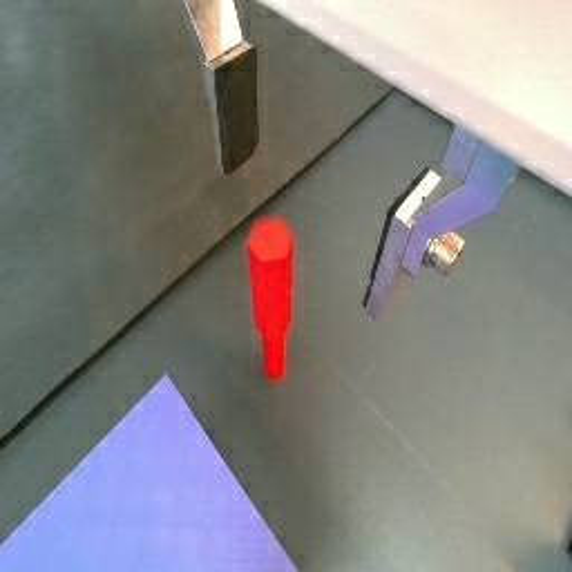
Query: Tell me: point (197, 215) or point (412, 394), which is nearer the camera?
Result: Point (412, 394)
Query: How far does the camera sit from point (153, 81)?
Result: 257 mm
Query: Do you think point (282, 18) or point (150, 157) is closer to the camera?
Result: Point (150, 157)
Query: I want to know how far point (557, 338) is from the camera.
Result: 257 mm
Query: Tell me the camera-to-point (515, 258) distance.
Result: 292 mm
